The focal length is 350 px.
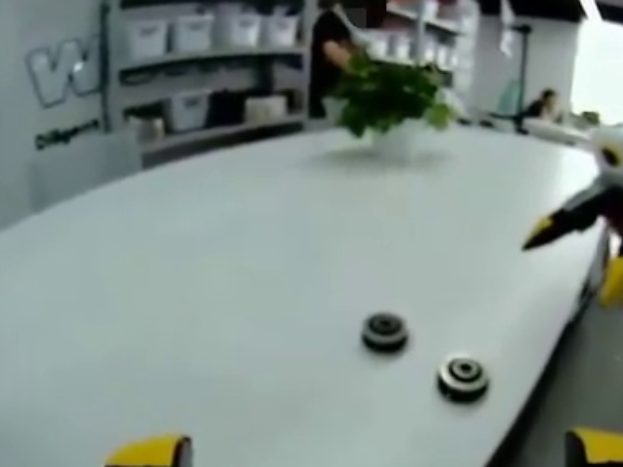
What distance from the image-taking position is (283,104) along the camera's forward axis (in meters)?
2.682

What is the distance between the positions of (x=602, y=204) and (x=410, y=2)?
3.669 m

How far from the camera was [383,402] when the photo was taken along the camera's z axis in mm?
247

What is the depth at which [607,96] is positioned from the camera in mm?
3160

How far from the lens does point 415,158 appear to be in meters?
0.983

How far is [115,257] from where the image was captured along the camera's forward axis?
0.515 meters

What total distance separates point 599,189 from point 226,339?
0.419 m

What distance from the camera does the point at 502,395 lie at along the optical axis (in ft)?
0.770

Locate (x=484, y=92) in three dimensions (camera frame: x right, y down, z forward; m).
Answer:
(2.381, -2.122, 4.336)

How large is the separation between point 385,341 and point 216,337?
0.168m

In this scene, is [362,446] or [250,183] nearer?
[362,446]

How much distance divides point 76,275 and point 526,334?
63.0 cm

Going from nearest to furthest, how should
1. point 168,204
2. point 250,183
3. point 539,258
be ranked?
point 539,258 < point 168,204 < point 250,183

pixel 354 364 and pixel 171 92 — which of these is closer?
pixel 354 364

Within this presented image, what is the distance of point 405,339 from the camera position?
295mm

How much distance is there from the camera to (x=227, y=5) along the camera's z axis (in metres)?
2.339

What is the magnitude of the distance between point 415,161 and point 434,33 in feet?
11.237

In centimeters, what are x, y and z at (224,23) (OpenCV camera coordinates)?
(-63.3, -140.3, 199.5)

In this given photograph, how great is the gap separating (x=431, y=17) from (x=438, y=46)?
46.2cm

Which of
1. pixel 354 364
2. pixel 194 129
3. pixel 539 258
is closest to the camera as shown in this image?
pixel 354 364

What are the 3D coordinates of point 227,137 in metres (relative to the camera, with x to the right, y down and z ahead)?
(-0.704, -0.795, 2.763)

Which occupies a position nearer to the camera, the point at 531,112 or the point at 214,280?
the point at 214,280

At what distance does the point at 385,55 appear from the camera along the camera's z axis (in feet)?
9.942
